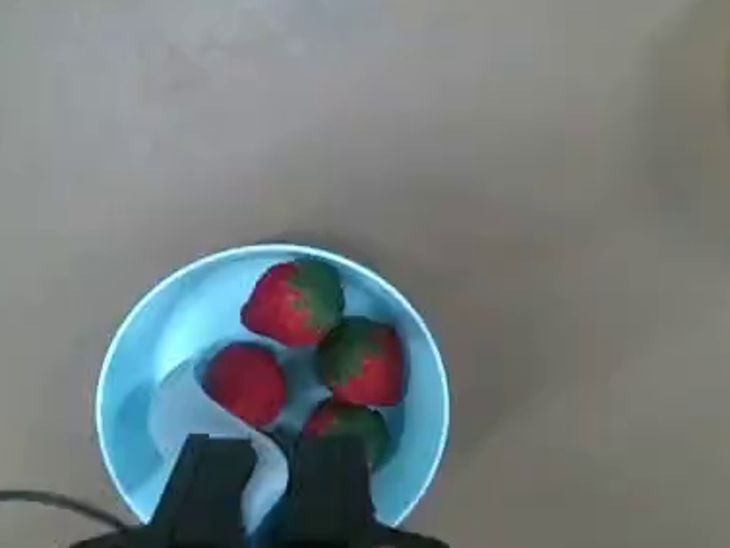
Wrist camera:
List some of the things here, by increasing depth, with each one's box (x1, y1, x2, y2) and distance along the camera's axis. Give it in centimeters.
- red strawberry: [240, 258, 345, 347]; 25.9 cm
- red strawberry: [316, 318, 405, 407]; 26.4 cm
- red strawberry: [203, 343, 287, 428]; 27.3 cm
- red strawberry: [302, 399, 389, 469]; 27.5 cm
- light blue bowl: [95, 244, 449, 525]; 28.2 cm

